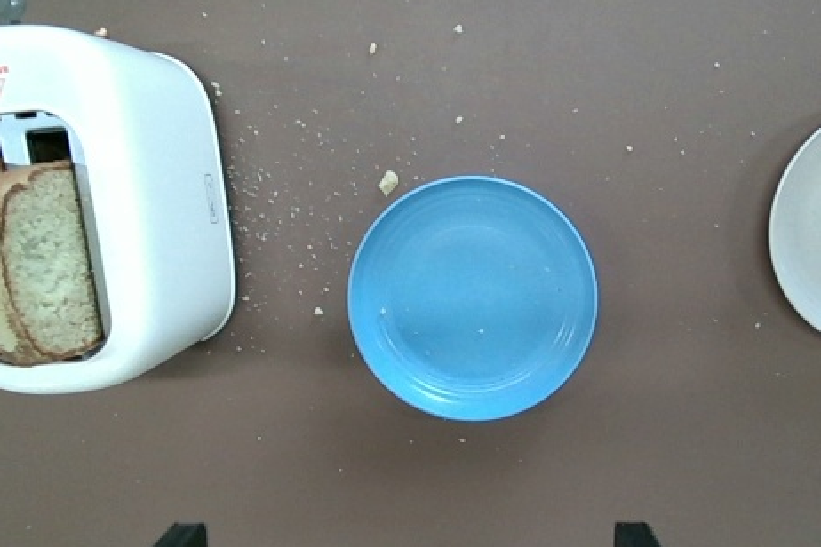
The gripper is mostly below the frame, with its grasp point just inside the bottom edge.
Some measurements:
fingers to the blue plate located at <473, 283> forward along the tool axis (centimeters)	40.2
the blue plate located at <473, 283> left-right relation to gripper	right
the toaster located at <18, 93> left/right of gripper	left
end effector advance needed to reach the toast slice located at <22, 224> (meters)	0.198
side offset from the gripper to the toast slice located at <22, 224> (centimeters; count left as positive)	21.6
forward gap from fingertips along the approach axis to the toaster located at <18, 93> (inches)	9.5
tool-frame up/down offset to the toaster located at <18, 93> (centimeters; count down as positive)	-14.8
